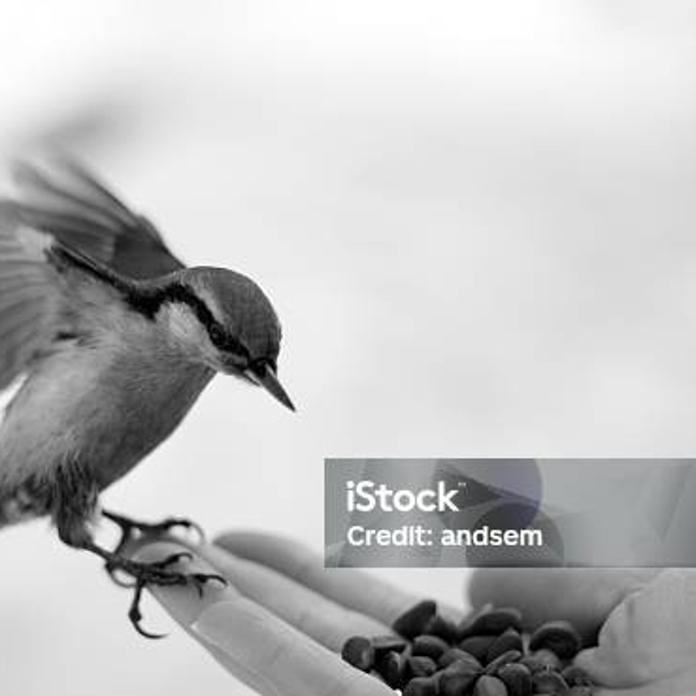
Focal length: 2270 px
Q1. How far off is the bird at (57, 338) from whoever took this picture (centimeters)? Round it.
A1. About 67 centimeters from the camera.

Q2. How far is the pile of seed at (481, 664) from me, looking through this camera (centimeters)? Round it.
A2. 63 centimeters or so.

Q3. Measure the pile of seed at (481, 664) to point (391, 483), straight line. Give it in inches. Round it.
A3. They're about 3 inches apart.

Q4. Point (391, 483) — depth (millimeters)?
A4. The depth is 685 millimeters.

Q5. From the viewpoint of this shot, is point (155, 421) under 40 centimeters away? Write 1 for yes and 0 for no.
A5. 0

